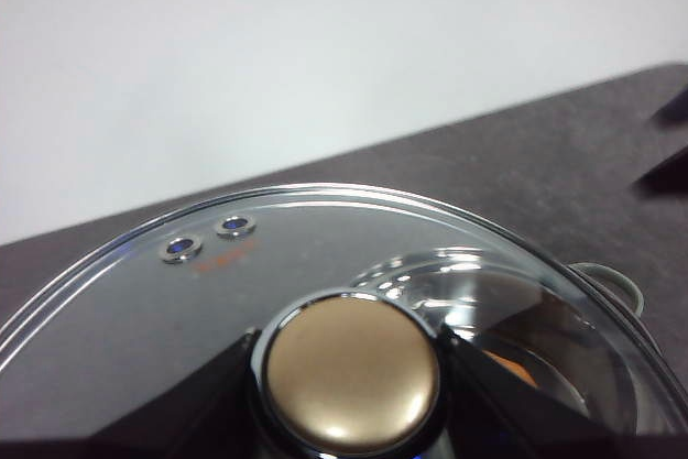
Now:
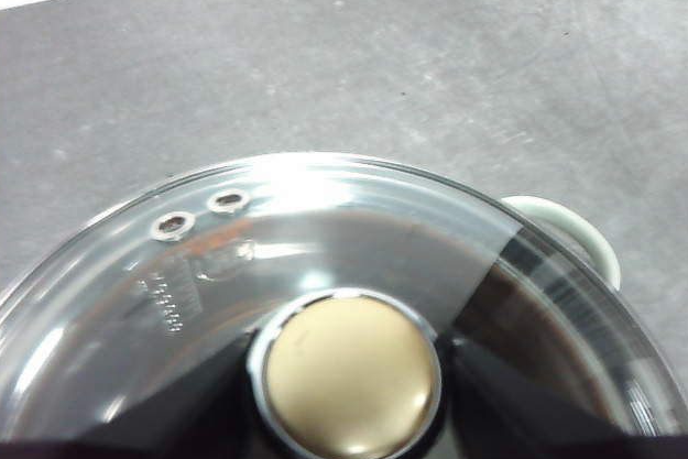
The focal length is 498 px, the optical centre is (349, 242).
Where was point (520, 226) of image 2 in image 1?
[575, 270]
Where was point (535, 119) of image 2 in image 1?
[624, 230]
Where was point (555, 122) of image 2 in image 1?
[641, 232]
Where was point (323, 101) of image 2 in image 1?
hidden
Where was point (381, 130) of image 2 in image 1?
hidden
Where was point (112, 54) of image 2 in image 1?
hidden
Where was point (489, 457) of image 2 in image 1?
on the gripper
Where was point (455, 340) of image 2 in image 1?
on the gripper
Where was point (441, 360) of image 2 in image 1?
on the gripper
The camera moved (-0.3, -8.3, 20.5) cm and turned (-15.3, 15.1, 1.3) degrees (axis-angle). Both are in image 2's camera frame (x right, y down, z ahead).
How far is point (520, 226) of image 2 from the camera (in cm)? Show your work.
Match in image 1: (575, 270)
Lens distortion: small
Corrected for the turn = (575, 270) rotated by (15.3, -15.1, -1.3) degrees = (432, 134)
Parallax in y = 134 - 226 = -92 px
Pixels from centre = 134 - 242 = -108 px
Depth = (focal length · move down - pixels from centre · move ahead) / parallax = (498 · (-8.3) - (-108) · 20.5) / (-92) = (-4133.4 - (-2214)) / (-92) = -1919.4 / (-92) = 20.9 cm
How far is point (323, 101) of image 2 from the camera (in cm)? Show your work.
Match in image 1: hidden, so can't triangulate
Depth ≈ 45.6 cm
